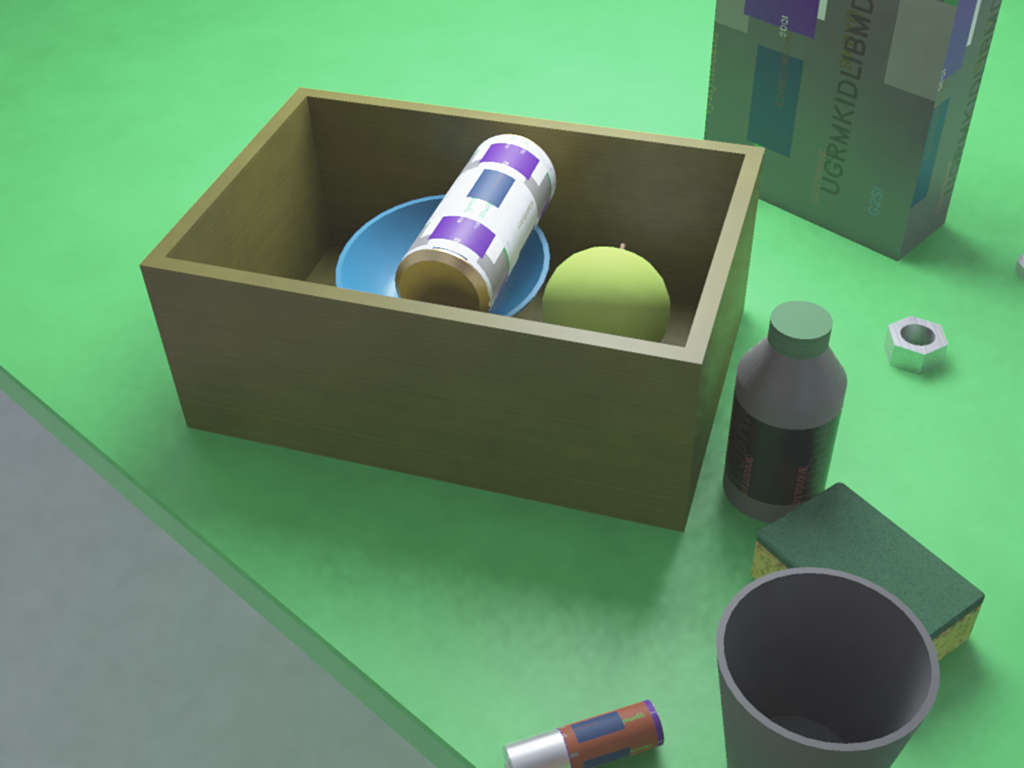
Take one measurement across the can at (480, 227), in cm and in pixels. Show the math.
Physical span ≈ 5.1 cm
Opposite edges: (439, 205), (521, 250)
Apparent span = √((521 − 439)² + (250 − 205)²) = 94 px
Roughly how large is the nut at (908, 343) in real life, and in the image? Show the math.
Physical span ≈ 3.6 cm
Opposite edges: (886, 336), (944, 354)
Apparent span = √((944 − 886)² + (354 − 336)²) = 61 px
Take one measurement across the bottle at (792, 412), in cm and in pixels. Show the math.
Physical span ≈ 5.4 cm
Opposite edges: (733, 401), (839, 422)
Apparent span = √((839 − 733)² + (422 − 401)²) = 108 px
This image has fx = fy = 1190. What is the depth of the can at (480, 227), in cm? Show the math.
Depth = focal length × physical span ÷ apparent span = 1190 × 5.1 ÷ 94 = 64.6 cm
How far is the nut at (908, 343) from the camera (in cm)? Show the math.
Depth = focal length × physical span ÷ apparent span = 1190 × 3.6 ÷ 61 = 70.2 cm
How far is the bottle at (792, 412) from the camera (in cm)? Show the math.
Depth = focal length × physical span ÷ apparent span = 1190 × 5.4 ÷ 108 = 59.5 cm
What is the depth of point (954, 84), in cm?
73.6
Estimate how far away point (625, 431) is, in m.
0.60
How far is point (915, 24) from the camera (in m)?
0.71
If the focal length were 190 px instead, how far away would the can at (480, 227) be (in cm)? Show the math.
Depth = focal length × physical span ÷ apparent span = 190 × 5.1 ÷ 94 = 10.3 cm
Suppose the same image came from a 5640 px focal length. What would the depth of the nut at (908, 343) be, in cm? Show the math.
Depth = focal length × physical span ÷ apparent span = 5640 × 3.6 ÷ 61 = 332.9 cm
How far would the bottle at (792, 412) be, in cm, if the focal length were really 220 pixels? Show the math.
Depth = focal length × physical span ÷ apparent span = 220 × 5.4 ÷ 108 = 11.0 cm
